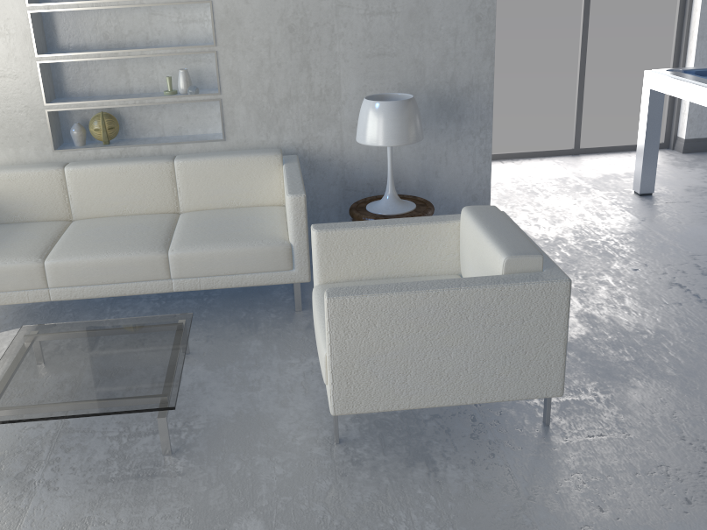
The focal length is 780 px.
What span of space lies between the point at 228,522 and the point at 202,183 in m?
2.14

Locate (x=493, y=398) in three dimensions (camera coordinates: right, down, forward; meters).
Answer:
(0.47, 0.45, 2.65)

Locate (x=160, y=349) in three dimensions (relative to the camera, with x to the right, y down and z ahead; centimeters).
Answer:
(-76, 33, 303)

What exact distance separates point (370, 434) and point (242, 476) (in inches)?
19.2

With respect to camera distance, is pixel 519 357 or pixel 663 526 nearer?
pixel 663 526

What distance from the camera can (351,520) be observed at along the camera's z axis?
7.74 feet

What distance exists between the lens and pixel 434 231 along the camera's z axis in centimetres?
312

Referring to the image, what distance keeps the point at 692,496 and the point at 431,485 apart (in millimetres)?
793

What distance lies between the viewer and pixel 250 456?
105 inches

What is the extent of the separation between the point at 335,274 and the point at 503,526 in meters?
1.21

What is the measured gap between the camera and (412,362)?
257cm

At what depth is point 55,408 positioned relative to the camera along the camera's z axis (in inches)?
104

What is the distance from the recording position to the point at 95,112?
14.2 feet

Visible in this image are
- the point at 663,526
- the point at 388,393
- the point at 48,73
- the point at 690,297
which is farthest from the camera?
the point at 48,73

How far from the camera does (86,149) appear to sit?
4174 mm

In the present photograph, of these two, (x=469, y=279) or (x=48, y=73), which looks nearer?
(x=469, y=279)

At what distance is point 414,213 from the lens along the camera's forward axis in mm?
4026

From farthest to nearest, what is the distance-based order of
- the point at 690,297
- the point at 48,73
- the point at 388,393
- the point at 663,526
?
the point at 48,73 → the point at 690,297 → the point at 388,393 → the point at 663,526

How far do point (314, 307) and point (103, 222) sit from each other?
1.56 m

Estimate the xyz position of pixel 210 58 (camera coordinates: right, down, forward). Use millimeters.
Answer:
(-794, -1149, 4286)

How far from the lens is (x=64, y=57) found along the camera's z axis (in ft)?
13.1

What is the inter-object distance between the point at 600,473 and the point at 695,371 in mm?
841

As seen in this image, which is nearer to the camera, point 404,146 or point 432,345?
point 432,345
